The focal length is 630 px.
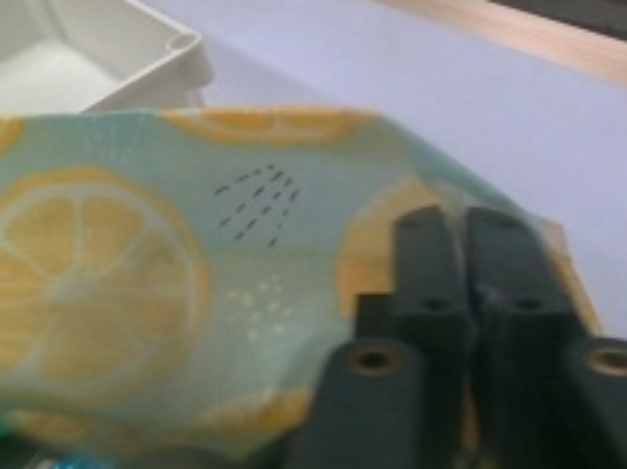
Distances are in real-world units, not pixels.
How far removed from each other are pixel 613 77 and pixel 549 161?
0.349ft

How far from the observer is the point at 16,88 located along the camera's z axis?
528 millimetres

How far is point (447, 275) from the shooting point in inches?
3.45

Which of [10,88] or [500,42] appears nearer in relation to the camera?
[500,42]

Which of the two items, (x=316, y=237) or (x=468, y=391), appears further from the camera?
(x=316, y=237)

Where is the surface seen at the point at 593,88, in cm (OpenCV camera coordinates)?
(16.3, -8.5, 34.8)

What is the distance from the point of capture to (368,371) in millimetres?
70

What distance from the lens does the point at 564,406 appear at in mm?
67

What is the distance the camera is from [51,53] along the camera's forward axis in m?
0.55

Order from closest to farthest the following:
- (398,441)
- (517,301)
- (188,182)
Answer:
(398,441) → (517,301) → (188,182)

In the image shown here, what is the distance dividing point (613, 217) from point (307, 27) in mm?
281

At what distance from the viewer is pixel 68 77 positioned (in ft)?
1.70

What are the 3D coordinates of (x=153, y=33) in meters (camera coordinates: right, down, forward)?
(-0.092, -0.118, 0.382)

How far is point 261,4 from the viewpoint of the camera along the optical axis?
20.48 inches

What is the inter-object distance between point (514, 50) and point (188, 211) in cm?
31.4

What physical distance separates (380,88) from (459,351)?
1.124 feet

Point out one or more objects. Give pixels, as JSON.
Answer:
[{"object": "cloth bag", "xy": [56, 266]}]

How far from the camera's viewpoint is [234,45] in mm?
485
